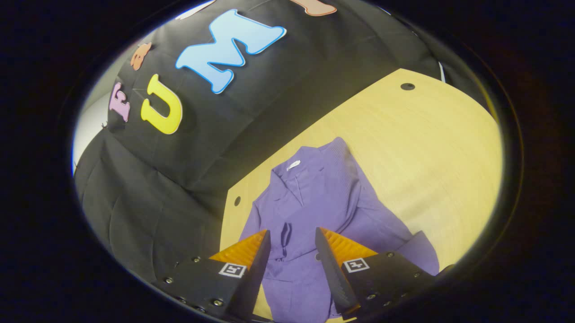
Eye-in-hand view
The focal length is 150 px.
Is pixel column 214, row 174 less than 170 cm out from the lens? Yes
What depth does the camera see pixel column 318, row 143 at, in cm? 46.2 cm
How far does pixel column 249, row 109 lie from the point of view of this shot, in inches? 19.0 in
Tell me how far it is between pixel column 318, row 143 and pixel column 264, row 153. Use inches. 10.9 in
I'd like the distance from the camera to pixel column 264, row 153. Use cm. 64.6 cm
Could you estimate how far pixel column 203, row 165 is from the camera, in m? 0.681 m
